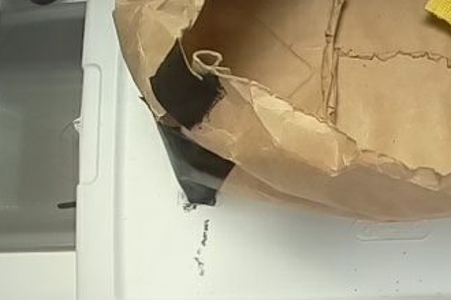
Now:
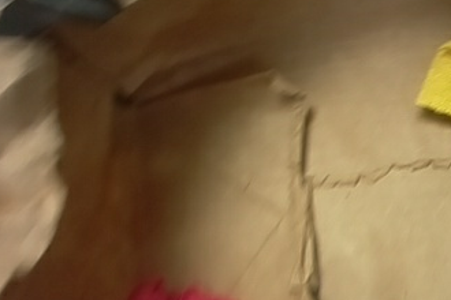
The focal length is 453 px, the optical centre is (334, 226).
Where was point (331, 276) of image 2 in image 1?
[344, 118]
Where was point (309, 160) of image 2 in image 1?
[339, 36]
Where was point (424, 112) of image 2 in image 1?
[428, 17]
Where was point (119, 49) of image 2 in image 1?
out of view
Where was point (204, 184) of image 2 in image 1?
[257, 39]
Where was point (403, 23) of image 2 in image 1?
out of view
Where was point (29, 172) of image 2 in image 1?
out of view
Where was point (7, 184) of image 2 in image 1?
out of view
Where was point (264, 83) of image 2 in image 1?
out of view
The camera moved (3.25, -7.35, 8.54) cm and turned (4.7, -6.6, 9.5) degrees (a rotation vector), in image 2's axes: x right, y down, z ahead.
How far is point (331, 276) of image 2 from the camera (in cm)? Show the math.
Match in image 1: (344, 118)
Lens distortion: small
With the camera's turn undone = (344, 118) rotated by (-4.7, 6.6, -9.5) degrees = (381, 151)
Parallax in y = 151 - 276 = -125 px
Pixels from centre = 151 - 226 = -75 px
Depth = (focal length * move down - pixels from centre * move ahead) / parallax = (453 * (-7.35) - (-75) * 8.54) / (-125) = (-3329.55 - (-640.5)) / (-125) = -2689.05 / (-125) = 21.5 cm
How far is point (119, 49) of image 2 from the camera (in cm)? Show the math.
Match in image 1: out of view, so can't triangulate
Depth by eye ~ 20.5 cm
